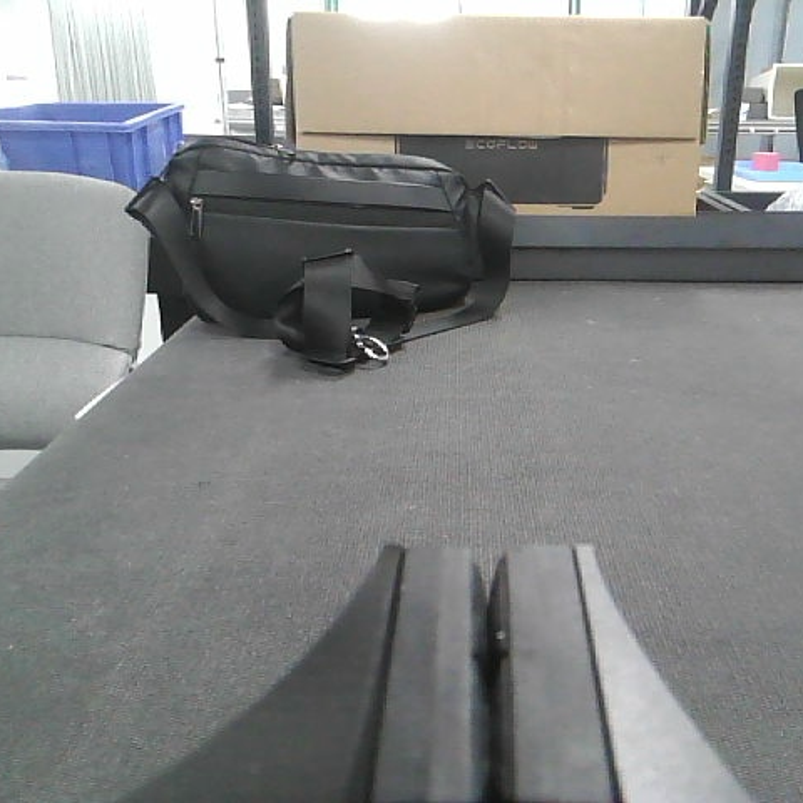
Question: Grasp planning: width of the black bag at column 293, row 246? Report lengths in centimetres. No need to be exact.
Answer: 33 cm

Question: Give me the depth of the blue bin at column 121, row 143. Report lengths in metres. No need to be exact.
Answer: 1.47 m

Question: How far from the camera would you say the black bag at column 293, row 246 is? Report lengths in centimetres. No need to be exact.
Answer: 78 cm

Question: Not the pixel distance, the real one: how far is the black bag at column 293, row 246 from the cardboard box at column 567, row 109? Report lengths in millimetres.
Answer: 350 mm

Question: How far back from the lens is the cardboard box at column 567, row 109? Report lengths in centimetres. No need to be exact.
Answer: 91 cm

